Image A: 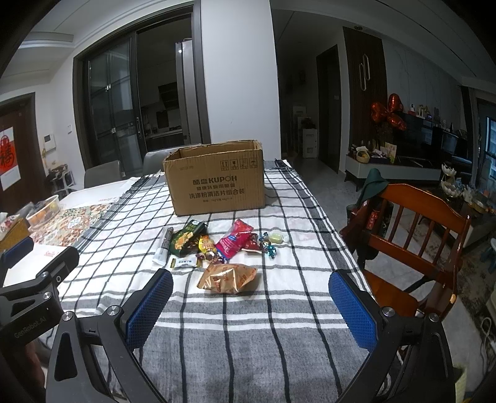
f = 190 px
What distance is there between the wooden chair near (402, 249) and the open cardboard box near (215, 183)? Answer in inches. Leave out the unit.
21.5
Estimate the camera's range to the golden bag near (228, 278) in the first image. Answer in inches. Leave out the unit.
10.2
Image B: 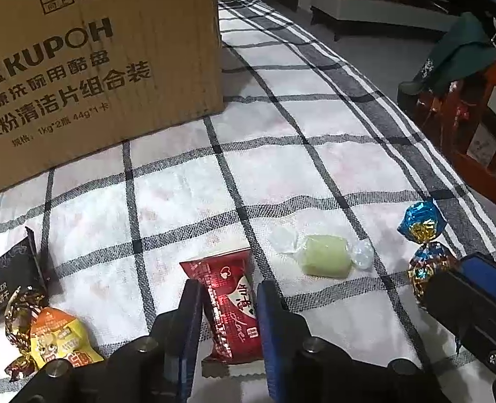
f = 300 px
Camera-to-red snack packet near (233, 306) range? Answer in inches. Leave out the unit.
4.5
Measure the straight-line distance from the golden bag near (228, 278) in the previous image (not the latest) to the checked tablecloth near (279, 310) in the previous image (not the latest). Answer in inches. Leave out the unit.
3.4
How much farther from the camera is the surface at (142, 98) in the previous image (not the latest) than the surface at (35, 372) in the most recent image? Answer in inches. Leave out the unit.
111.3
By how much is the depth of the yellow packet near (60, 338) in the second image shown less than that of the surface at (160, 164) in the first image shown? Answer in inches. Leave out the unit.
31.6
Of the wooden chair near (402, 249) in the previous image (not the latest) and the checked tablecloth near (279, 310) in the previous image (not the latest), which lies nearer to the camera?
checked tablecloth
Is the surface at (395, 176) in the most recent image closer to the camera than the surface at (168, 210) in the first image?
Yes
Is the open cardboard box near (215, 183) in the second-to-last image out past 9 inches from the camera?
Yes
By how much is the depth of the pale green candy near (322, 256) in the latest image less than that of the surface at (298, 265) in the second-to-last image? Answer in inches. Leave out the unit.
6.7
